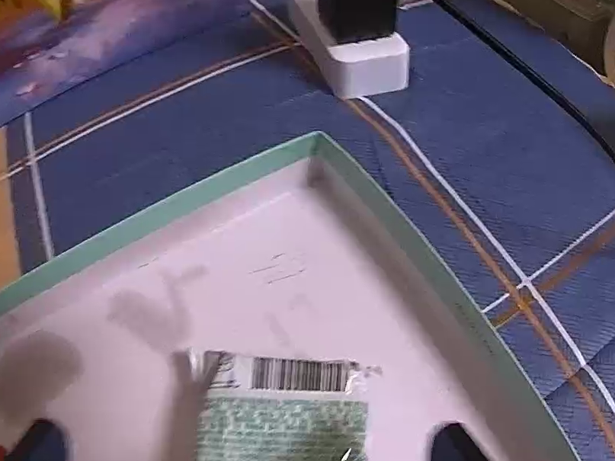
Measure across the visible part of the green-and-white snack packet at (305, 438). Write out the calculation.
True span ≈ 5.6 cm
Edge pixels: (197, 431), (365, 443)
Apparent span = √((365 − 197)² + (443 − 431)²) = 168 px
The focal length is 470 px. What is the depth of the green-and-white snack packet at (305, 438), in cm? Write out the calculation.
Depth = focal length × true span / apparent span = 470 × 5.6 / 168 = 15.7 cm
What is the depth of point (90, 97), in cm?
30.6
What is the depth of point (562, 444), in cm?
13.1
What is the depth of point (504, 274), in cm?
19.1
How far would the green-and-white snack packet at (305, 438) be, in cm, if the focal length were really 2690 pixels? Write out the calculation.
Depth = focal length × true span / apparent span = 2690 × 5.6 / 168 = 89.7 cm
